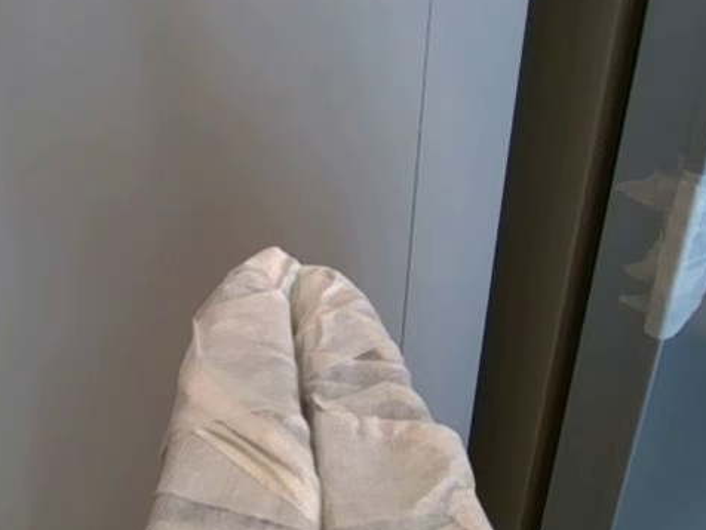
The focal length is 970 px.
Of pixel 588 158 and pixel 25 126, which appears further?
pixel 588 158

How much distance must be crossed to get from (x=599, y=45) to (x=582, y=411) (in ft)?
0.722

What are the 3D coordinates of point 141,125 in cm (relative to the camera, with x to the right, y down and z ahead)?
(-8.5, -5.6, 38.2)

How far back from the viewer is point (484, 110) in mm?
523

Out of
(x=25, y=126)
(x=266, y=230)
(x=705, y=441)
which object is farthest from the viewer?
(x=705, y=441)

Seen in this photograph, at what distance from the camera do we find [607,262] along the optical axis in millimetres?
574

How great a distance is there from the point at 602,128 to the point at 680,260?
8.2 centimetres

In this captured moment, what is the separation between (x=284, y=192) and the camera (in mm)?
450

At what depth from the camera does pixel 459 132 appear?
0.516m

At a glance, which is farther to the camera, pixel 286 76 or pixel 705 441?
pixel 705 441

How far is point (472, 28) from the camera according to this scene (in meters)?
0.492

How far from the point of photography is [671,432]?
606 mm

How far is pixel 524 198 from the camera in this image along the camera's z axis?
23.23 inches

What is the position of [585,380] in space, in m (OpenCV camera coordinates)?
(0.138, 0.071, 0.607)

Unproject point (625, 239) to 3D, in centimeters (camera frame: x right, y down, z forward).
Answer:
(14.5, -1.2, 55.8)

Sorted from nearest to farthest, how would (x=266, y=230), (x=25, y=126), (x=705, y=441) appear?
(x=25, y=126), (x=266, y=230), (x=705, y=441)

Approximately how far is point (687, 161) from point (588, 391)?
0.161 m

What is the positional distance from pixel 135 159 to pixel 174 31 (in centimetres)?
5.2

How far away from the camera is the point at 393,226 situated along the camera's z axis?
51.1 cm

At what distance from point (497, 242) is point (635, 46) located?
14.0 cm

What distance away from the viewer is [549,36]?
1.790ft

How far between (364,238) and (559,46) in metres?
0.152
